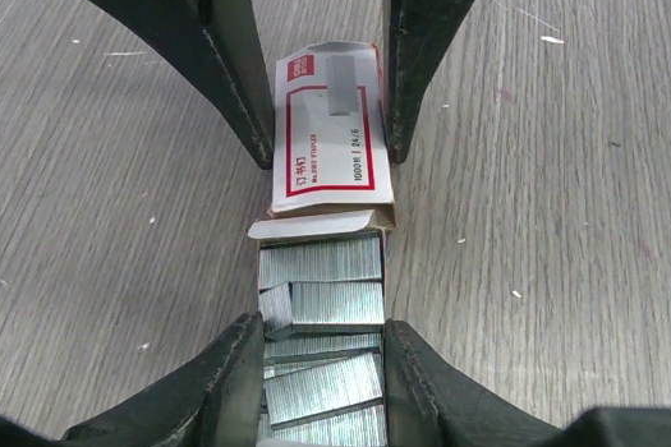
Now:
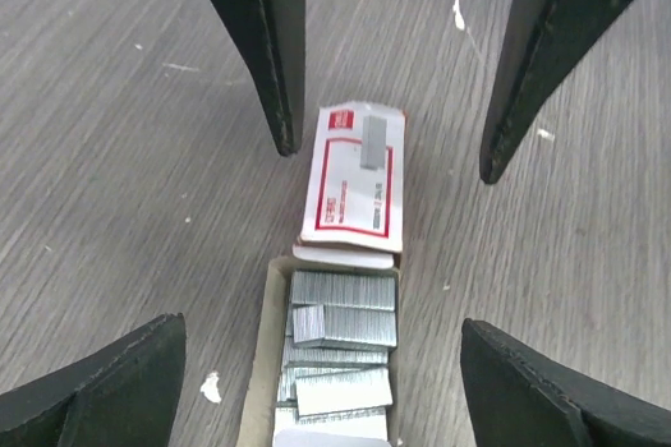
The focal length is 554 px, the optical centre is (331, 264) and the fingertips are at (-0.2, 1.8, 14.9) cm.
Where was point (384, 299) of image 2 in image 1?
[367, 265]
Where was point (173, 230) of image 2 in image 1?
[137, 235]
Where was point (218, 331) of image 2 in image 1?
[202, 339]
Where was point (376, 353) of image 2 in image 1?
[367, 334]
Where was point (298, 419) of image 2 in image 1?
[270, 429]
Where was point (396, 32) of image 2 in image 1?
out of view
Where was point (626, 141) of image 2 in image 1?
[652, 26]
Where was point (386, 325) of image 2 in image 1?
[370, 297]
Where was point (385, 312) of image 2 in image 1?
[369, 281]
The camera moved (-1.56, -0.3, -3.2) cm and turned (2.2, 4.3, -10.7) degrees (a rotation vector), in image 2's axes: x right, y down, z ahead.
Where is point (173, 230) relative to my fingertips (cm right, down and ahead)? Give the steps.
In image 1: (137, 235)
Lens distortion: small
Corrected for the turn = (137, 235) rotated by (-2.2, -4.3, 10.7) degrees = (97, 215)
Parallax in x = 97 - 173 = -76 px
Pixels from centre = 97 - 331 = -234 px
Depth = (focal length · move right - pixels from centre · move ahead) / parallax = (554 · (-1.56) - (-234) · (-3.2)) / (-76) = (-864.24 - 748.8) / (-76) = -1613.04 / (-76) = 21.2 cm
Right of the camera = (x - centre x) · depth / focal length = (173 - 331) · 21.2 / 554 = -6.0 cm
Down from the camera = (y - centre y) · depth / focal length = (230 - 264) · 21.2 / 554 = -1.3 cm
Offset = (right, down, depth) - fingertips = (-6.0, -1.3, 21.2) - (-0.2, 1.8, 14.9) = (-5.8, -3.1, 6.3) cm
Is that point where the fingertips would close? no
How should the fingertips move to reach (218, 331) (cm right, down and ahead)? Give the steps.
In image 1: (202, 339)
Lens distortion: small
Corrected for the turn = (202, 339) rotated by (-2.2, -4.3, 10.7) degrees = (143, 333)
Parallax in x = 143 - 218 = -75 px
Pixels from centre = 143 - 331 = -188 px
Depth = (focal length · move right - pixels from centre · move ahead) / parallax = (554 · (-1.56) - (-188) · (-3.2)) / (-75) = (-864.24 - 601.6) / (-75) = -1465.84 / (-75) = 19.5 cm
Right of the camera = (x - centre x) · depth / focal length = (218 - 331) · 19.5 / 554 = -4.0 cm
Down from the camera = (y - centre y) · depth / focal length = (331 - 264) · 19.5 / 554 = 2.4 cm
Offset = (right, down, depth) - fingertips = (-4.0, 2.4, 19.5) - (-0.2, 1.8, 14.9) = (-3.8, 0.6, 4.6) cm
Is that point where the fingertips would close? no
